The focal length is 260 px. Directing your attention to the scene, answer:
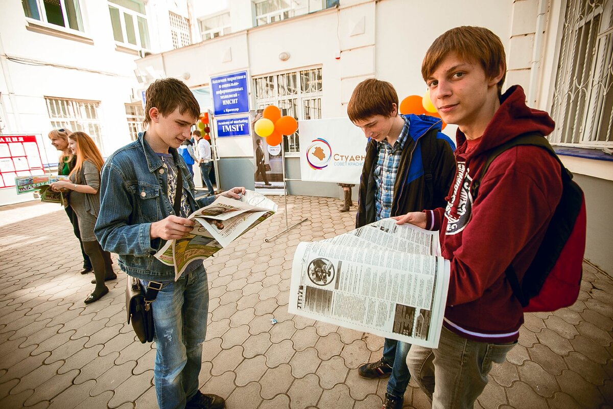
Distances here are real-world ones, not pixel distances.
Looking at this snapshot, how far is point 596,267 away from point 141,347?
4.54 m

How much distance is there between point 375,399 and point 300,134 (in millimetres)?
3743

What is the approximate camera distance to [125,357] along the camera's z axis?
2.05 metres

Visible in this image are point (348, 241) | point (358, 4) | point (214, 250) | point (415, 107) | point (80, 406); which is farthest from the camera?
point (358, 4)

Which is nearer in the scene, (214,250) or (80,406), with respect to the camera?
(214,250)

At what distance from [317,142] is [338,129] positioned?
421mm

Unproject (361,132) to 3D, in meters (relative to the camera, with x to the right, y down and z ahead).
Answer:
(0.85, -1.11, 4.00)

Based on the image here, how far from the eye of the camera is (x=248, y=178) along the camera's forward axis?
7551mm

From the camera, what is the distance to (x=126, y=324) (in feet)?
7.94

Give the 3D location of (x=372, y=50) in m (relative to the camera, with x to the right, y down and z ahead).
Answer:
(1.33, -3.12, 5.27)

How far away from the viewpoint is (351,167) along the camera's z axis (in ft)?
13.7

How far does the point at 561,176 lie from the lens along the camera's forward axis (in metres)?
0.65

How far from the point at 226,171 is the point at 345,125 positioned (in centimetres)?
483

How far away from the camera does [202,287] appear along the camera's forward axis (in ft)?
4.78

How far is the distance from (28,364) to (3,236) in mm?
4794

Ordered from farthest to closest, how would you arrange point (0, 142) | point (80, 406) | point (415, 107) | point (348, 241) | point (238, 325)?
point (0, 142), point (415, 107), point (238, 325), point (80, 406), point (348, 241)

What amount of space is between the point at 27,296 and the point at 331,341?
11.6 feet

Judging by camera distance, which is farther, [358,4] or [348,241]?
[358,4]

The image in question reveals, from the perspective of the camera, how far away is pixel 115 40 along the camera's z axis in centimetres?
992

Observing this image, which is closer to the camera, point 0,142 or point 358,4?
point 358,4

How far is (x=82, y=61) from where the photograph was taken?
29.0 ft

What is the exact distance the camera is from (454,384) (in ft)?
2.84

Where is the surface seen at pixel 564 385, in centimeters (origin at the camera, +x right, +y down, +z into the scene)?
(159, 111, 160)
